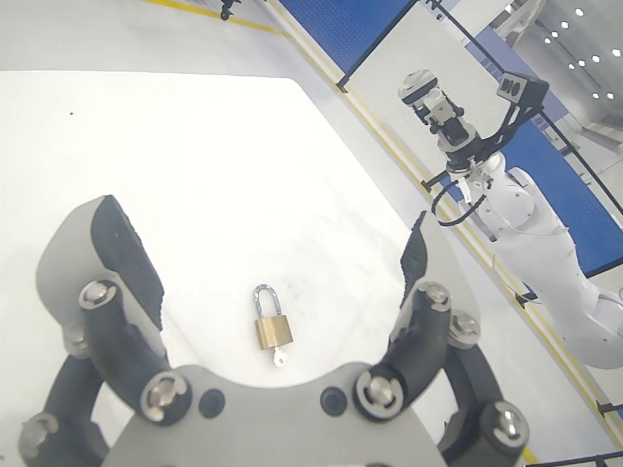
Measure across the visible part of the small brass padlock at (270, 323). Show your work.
Actual size ≈ 9.9 cm
Opposite edges: (260, 284), (282, 365)
Size in the image = sqrt((282 - 260)^2 + (365 - 284)^2) = 84 px
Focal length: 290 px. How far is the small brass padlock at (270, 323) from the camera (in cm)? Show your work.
Depth = focal length * actual size / size in the image = 290 * 9.9 / 84 = 34.2 cm
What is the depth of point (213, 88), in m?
0.56
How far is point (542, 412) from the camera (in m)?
2.03
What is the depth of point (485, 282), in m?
2.80
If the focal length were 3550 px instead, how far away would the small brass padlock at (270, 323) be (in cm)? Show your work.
Depth = focal length * actual size / size in the image = 3550 * 9.9 / 84 = 418.4 cm
